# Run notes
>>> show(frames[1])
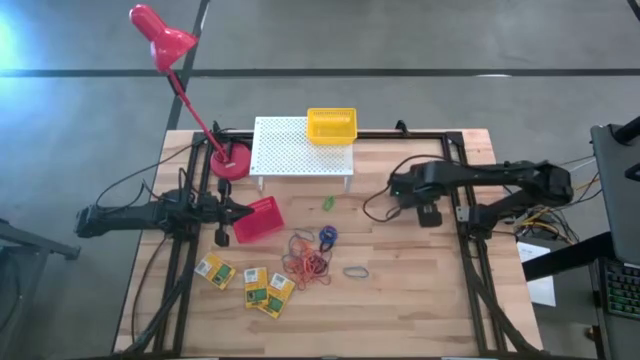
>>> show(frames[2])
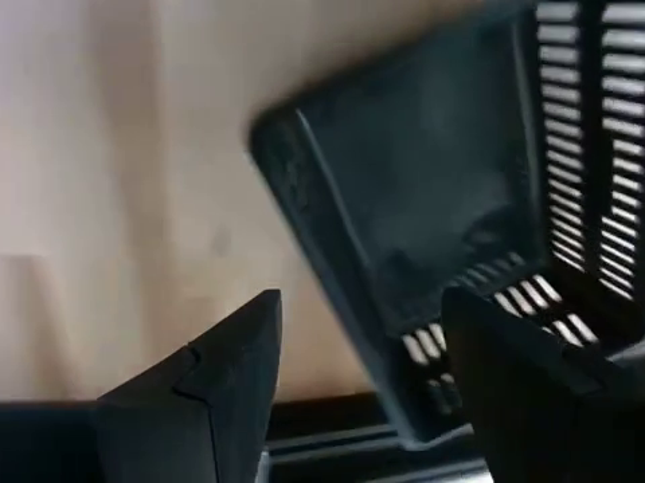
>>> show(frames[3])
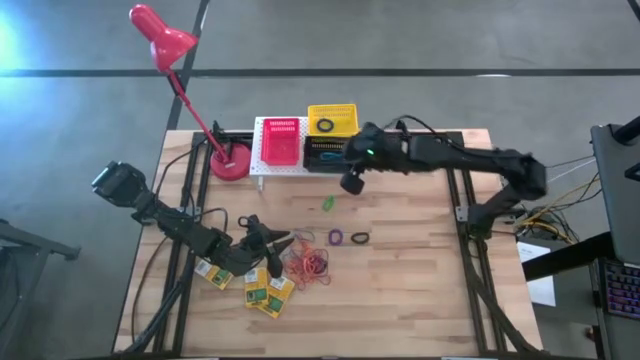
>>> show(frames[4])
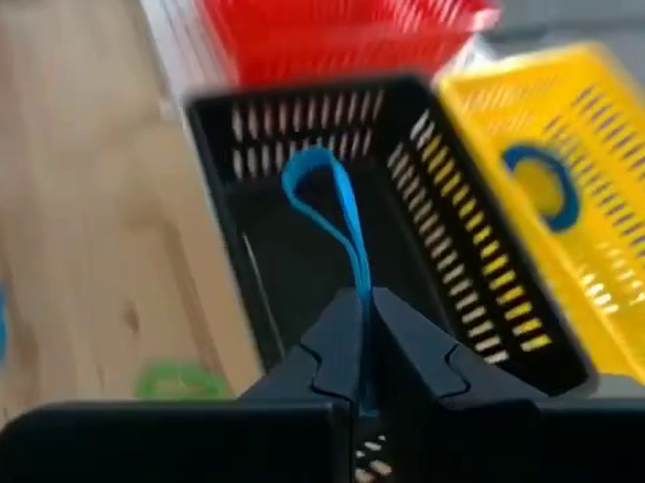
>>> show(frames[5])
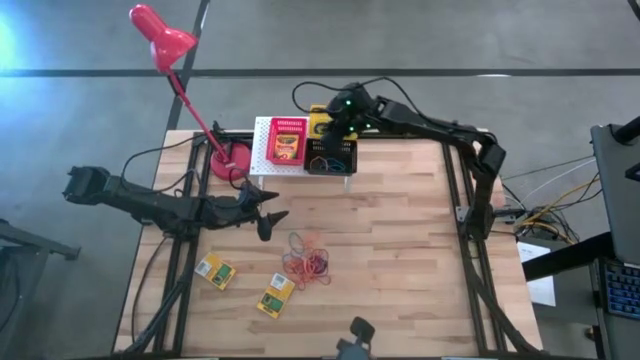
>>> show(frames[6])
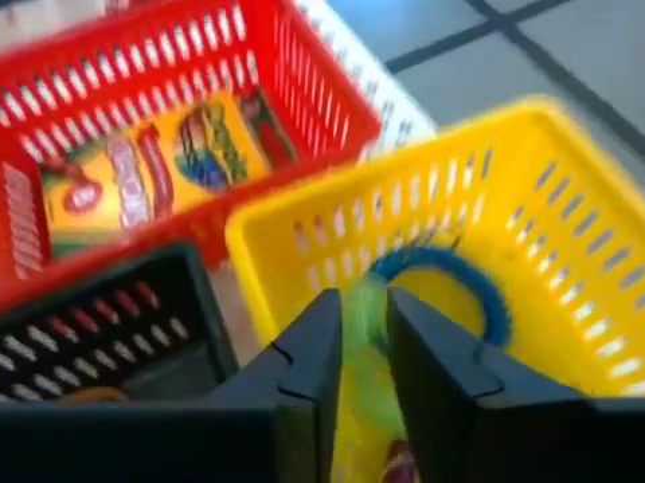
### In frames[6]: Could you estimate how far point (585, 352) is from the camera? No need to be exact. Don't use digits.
Fifteen centimetres

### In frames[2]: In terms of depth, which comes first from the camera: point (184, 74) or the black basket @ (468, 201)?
Point (184, 74)

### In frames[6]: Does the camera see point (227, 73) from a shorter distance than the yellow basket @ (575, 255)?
No

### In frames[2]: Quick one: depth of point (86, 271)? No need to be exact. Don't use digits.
Seventeen centimetres

